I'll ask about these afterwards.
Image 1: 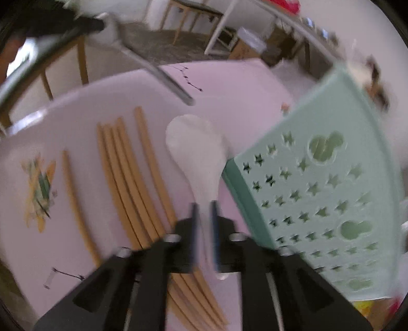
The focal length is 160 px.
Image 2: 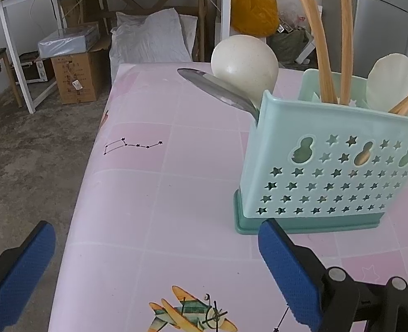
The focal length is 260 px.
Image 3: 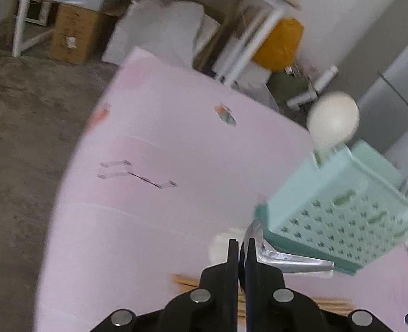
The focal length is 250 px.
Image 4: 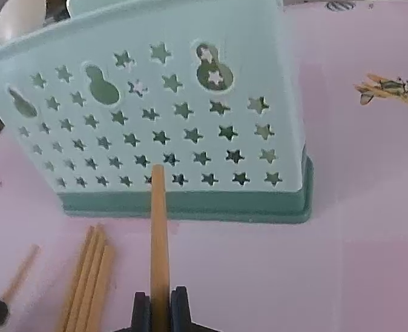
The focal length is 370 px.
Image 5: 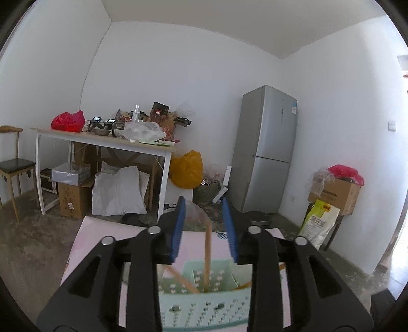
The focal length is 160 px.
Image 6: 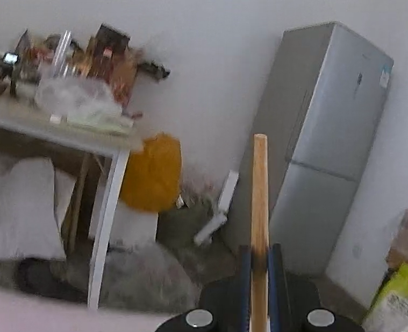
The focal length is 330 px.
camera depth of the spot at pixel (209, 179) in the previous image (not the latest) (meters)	1.99
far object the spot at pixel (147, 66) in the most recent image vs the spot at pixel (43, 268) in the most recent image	spot at pixel (147, 66) in the most recent image
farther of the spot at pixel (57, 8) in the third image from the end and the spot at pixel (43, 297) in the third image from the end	spot at pixel (57, 8) in the third image from the end
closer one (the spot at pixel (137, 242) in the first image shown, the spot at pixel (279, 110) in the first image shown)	spot at pixel (137, 242) in the first image shown
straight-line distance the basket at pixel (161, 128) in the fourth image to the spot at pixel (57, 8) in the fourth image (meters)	1.45
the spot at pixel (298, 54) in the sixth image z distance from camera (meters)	2.00
